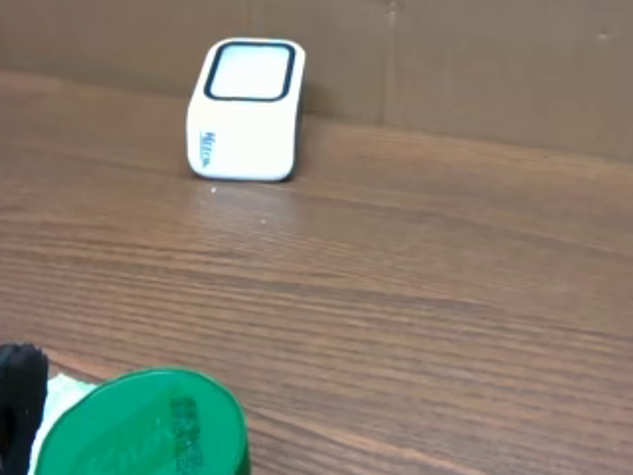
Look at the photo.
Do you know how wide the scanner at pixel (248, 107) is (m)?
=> 0.092 m or so.
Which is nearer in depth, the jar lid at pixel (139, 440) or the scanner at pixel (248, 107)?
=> The jar lid, by the look of it.
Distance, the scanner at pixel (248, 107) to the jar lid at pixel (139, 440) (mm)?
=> ~341 mm
